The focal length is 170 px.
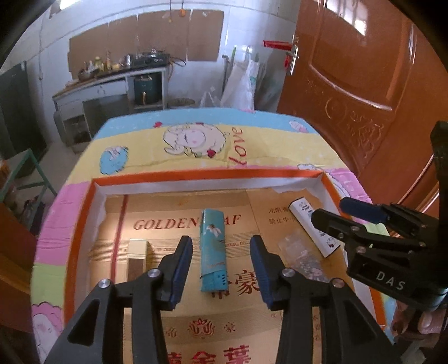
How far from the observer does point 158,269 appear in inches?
3.02

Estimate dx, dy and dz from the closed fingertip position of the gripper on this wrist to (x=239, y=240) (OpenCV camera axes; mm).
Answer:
(17, 10, 35)

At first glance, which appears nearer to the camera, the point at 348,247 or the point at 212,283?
the point at 348,247

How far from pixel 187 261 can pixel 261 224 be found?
102 mm

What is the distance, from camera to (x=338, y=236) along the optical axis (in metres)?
0.109

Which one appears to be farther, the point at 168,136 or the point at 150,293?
the point at 168,136

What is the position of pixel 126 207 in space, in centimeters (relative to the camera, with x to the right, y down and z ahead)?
(-10.9, 1.3, 17.5)

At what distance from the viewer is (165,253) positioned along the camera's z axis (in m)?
0.148

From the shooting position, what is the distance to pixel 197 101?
5.569ft

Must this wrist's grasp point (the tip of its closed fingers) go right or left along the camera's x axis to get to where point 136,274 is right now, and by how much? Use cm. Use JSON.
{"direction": "left", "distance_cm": 6.7}

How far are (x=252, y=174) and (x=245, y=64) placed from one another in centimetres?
130.0

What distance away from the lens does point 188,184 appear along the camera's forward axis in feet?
0.624

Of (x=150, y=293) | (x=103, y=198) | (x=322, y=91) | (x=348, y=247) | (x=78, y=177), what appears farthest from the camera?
(x=322, y=91)

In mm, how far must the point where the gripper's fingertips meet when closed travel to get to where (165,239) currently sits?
62

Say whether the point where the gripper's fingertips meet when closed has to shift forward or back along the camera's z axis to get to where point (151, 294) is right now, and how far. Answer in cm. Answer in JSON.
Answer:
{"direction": "back", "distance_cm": 7.0}

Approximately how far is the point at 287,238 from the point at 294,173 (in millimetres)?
92

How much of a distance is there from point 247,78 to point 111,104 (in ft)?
4.471

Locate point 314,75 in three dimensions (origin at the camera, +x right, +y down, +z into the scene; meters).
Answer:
(0.414, -0.540, 0.552)

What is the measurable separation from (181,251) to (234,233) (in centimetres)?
8.3

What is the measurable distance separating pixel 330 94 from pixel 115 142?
29.52 inches

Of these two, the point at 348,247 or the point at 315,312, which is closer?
the point at 348,247

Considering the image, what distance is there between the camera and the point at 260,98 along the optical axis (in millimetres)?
1374

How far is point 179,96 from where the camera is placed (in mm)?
1652

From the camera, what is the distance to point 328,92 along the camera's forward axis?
1.669 feet

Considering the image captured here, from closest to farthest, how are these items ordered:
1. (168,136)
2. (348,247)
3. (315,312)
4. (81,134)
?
(348,247)
(315,312)
(168,136)
(81,134)

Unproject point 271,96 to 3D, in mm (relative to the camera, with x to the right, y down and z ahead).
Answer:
(424, -863, 1288)

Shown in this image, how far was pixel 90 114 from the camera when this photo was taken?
120.0 centimetres
